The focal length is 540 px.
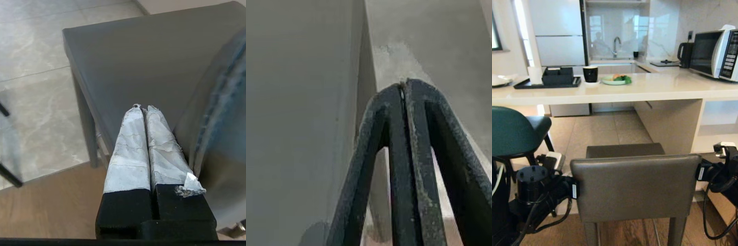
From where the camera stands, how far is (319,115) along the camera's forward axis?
1.060 feet

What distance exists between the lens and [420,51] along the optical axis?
1177mm

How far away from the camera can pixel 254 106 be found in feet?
1.084

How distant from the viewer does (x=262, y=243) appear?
0.901 ft

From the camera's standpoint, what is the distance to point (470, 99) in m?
1.074

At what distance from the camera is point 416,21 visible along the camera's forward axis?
1.243m

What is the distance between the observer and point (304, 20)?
373 mm

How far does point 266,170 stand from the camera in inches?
11.85

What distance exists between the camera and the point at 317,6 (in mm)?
380

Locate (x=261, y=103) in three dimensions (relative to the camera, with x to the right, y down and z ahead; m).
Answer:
(-0.066, -0.012, 0.331)
